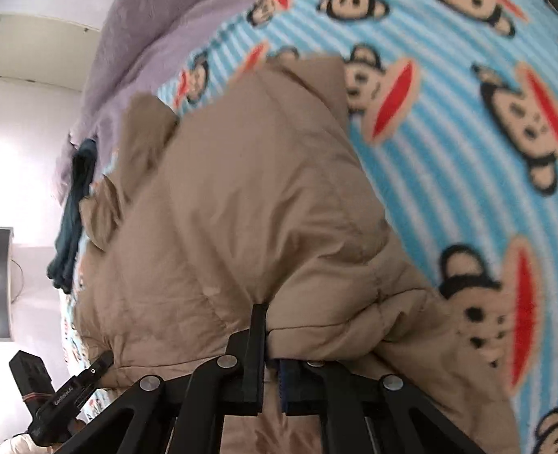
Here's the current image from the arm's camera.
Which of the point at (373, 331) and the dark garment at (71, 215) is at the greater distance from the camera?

the dark garment at (71, 215)

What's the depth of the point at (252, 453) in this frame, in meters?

0.109 m

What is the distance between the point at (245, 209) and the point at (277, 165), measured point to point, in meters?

0.027 m

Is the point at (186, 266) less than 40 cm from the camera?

yes

